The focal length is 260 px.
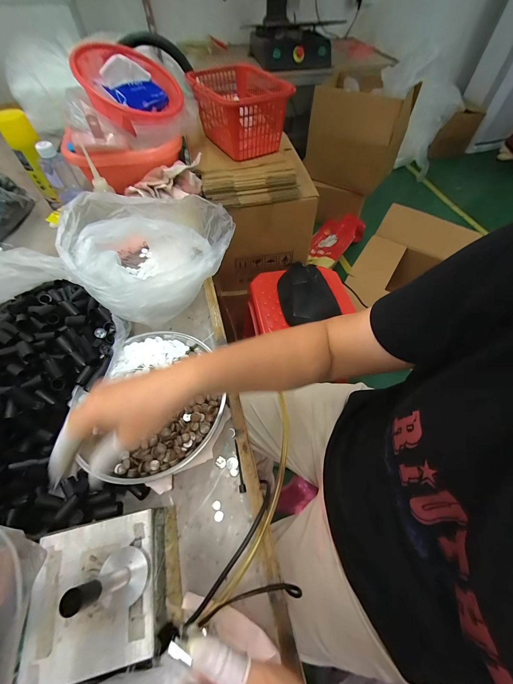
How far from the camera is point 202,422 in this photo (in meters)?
0.39

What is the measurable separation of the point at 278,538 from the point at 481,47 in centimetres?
291.2

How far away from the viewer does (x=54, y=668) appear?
9.60 inches

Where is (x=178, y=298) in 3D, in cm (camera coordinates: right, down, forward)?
(-14.0, -7.8, 47.2)

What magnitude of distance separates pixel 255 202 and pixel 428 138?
1.93 meters

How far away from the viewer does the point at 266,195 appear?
2.297 ft

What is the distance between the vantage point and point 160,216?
0.51 m

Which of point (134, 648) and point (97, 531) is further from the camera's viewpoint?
point (97, 531)

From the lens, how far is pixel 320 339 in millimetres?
328

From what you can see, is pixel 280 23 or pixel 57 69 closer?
pixel 57 69

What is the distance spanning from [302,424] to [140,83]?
2.669 ft

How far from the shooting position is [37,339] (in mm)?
407

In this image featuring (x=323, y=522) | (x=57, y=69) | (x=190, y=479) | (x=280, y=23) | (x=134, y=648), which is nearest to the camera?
(x=134, y=648)

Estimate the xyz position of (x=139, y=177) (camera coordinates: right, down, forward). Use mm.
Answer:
(-296, -414, 666)

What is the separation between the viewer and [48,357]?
395mm

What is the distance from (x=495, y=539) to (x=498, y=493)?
0.105ft

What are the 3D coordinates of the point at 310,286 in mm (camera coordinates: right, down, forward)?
(150, -154, 732)

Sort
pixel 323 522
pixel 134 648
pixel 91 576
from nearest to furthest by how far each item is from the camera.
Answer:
pixel 134 648, pixel 91 576, pixel 323 522

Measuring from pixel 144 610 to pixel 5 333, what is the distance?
410mm

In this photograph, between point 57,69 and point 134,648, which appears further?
point 57,69

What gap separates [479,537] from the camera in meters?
0.20

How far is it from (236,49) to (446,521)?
2183mm

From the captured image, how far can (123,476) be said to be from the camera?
0.34m
